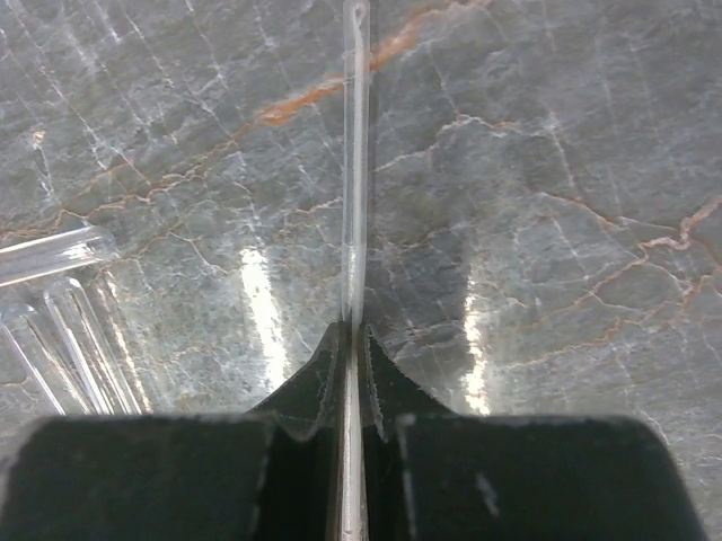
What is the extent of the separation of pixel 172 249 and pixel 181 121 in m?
0.044

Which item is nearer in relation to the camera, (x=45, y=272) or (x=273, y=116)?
(x=273, y=116)

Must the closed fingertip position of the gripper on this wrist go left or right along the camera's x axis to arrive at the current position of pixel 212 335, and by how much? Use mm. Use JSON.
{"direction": "left", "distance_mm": 52}

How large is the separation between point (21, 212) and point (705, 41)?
22.5 centimetres

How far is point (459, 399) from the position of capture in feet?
0.509

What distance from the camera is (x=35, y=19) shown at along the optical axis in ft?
0.464

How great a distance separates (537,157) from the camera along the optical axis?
0.437 ft

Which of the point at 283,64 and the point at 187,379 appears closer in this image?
the point at 283,64

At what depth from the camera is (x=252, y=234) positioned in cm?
15.0

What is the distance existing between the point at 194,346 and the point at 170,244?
0.127ft

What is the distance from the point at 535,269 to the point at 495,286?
0.013 metres

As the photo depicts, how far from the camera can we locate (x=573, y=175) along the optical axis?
133 millimetres

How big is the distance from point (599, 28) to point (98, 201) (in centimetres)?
16.8

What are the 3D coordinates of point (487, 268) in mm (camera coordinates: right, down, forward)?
(42, -1, 143)

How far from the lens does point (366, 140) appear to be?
138 mm

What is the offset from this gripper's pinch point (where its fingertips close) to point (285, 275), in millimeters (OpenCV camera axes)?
(-23, -19, 3)

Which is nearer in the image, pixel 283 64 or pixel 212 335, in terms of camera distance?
pixel 283 64

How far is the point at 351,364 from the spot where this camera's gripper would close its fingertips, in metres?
0.012

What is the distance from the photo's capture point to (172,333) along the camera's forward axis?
16.3 cm

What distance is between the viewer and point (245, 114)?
0.461 feet

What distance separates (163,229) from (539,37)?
0.440 ft

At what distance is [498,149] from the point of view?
13.4cm

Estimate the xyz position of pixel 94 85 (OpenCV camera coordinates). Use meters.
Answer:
(-0.087, -0.062, 0.144)

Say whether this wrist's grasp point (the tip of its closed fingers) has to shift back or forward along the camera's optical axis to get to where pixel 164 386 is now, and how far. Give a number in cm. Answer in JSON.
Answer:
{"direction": "forward", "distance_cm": 2.0}

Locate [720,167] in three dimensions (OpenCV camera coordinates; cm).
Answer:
(10.6, -3.0, 12.8)
